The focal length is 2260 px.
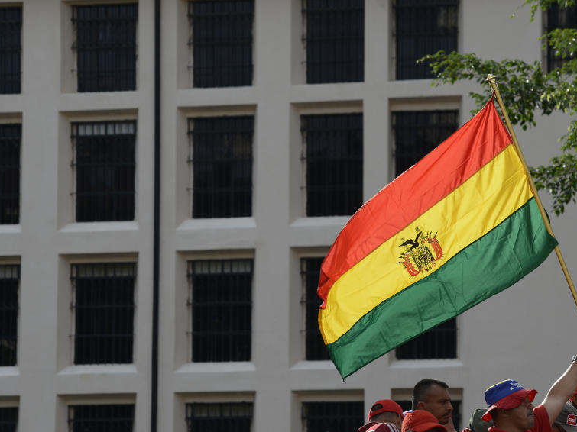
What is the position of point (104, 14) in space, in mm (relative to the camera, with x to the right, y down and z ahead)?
(-3160, -3455, 38722)

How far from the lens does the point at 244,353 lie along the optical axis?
122ft

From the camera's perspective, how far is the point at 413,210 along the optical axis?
16069 mm

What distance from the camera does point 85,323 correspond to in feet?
125

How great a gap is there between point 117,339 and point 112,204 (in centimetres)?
232

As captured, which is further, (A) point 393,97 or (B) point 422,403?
(A) point 393,97

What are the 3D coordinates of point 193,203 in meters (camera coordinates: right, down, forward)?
(-1.59, -0.21, 37.85)

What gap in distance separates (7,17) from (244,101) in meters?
4.80

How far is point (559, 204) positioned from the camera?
87.1 feet

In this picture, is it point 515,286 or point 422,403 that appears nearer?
point 422,403

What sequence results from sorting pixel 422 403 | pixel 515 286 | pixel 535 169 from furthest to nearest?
pixel 515 286
pixel 535 169
pixel 422 403

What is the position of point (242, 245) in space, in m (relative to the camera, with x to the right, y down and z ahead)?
(-0.75, 0.48, 36.98)

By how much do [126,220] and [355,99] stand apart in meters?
4.53

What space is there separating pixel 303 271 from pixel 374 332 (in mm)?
21513

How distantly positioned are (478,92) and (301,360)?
17.2ft

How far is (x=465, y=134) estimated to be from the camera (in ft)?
53.3

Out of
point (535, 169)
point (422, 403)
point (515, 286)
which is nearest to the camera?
point (422, 403)

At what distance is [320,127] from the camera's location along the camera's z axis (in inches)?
1470

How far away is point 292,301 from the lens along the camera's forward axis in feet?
120

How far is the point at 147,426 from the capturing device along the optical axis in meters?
37.0

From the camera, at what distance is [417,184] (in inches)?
635

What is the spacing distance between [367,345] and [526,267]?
1305 millimetres

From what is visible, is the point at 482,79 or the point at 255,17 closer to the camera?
the point at 482,79
